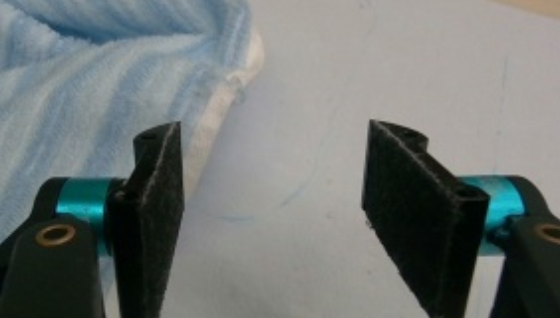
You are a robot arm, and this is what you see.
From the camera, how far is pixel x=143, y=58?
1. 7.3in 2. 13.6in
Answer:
1. 7.3in
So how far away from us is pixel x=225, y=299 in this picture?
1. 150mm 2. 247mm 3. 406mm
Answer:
1. 150mm
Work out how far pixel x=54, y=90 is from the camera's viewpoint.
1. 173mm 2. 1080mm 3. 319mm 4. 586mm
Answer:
1. 173mm
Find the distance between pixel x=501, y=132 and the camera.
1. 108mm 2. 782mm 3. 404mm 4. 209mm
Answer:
4. 209mm
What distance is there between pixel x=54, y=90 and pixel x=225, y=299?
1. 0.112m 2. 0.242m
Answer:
1. 0.112m
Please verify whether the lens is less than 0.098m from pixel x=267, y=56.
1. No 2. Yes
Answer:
1. No
